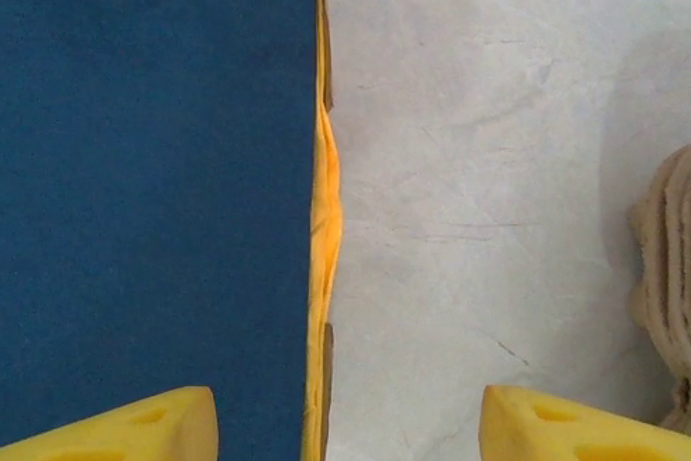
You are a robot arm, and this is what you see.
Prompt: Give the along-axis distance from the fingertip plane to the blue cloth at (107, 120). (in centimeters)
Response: 13.0

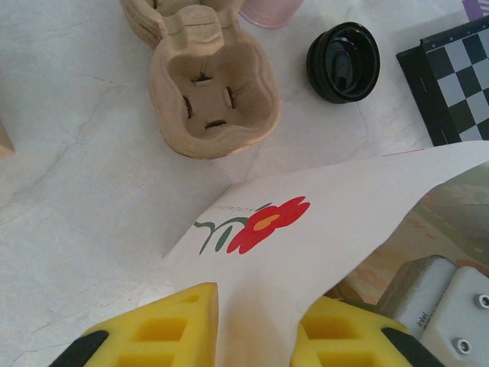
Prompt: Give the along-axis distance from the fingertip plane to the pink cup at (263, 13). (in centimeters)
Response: 33.0

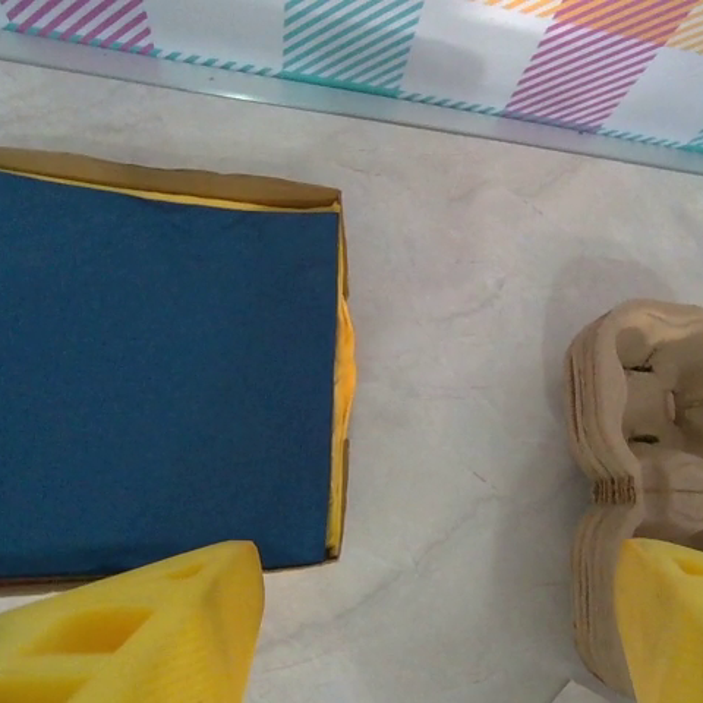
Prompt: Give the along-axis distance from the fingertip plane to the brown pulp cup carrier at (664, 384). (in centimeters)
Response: 25.0

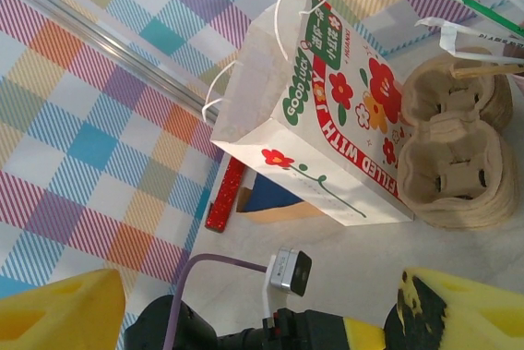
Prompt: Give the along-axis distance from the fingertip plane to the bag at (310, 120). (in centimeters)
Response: 28.2

